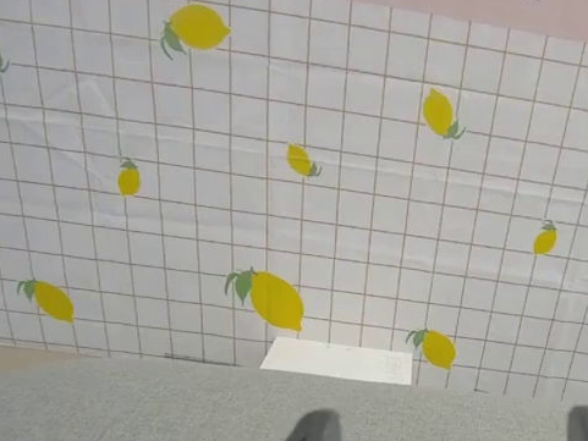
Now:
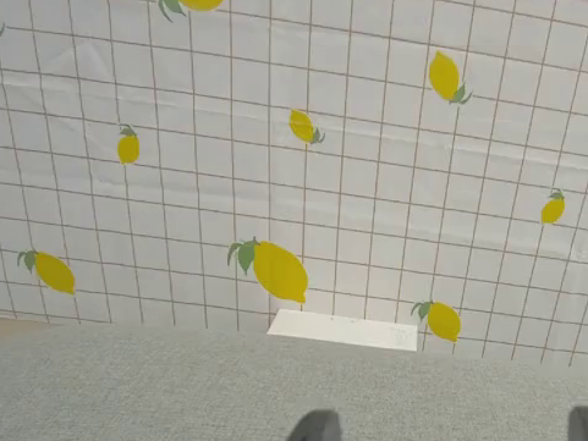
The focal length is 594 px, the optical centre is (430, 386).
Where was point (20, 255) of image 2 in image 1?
[19, 284]
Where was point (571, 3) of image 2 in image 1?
[561, 42]
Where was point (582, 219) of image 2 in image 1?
[574, 249]
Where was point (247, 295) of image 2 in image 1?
[244, 323]
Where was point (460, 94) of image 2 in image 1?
[453, 130]
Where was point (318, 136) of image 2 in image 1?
[315, 169]
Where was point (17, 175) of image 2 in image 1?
[19, 206]
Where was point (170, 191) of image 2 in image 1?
[169, 222]
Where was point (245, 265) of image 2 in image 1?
[242, 294]
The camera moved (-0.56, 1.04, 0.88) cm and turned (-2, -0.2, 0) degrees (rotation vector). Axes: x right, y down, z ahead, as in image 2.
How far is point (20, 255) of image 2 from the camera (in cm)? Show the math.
Same point in image 1: (19, 284)
Lens distortion: too large to triangulate
Depth ≈ 88.4 cm
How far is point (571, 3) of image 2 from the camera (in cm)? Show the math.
Same point in image 1: (561, 42)
Lens distortion: too large to triangulate
Depth ≈ 71.9 cm
